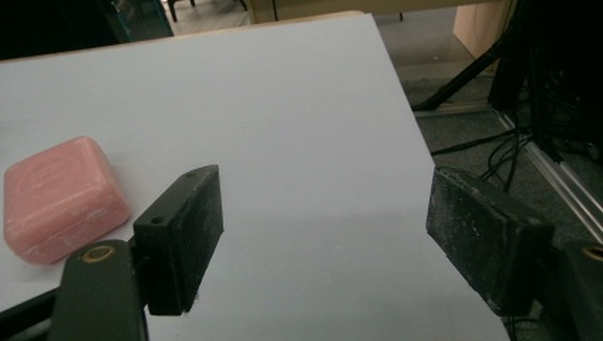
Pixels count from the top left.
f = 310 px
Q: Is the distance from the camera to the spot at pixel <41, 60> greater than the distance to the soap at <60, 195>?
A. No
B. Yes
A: B
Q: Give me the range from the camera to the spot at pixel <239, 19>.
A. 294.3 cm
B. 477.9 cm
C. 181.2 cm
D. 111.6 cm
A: C
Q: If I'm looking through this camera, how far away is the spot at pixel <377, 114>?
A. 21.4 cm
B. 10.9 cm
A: A
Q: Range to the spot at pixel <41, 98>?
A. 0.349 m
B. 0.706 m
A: A
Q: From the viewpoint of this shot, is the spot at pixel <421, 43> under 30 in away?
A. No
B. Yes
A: A
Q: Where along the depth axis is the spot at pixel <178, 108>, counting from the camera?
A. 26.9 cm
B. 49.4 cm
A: A
